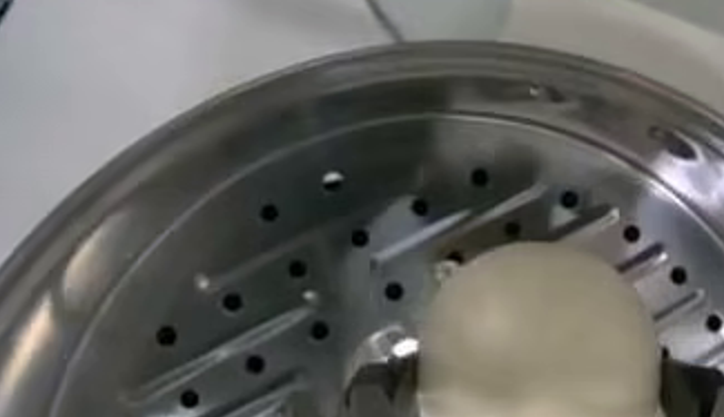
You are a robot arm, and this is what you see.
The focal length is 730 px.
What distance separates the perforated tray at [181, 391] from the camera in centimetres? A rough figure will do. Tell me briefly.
Around 27 centimetres.
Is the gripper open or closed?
Closed around a pale object
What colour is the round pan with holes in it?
It is silver.
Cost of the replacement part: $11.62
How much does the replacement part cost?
$11.62
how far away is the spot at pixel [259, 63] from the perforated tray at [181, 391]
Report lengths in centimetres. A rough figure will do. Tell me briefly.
Roughly 22 centimetres.
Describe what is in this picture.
A gripper holds a smooth, rounded, pale object over a shiny round metal pan with holes and raised ridges, on a whitish surface.
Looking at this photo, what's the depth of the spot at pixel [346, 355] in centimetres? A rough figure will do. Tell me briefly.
The spot at pixel [346, 355] sits about 27 centimetres away.
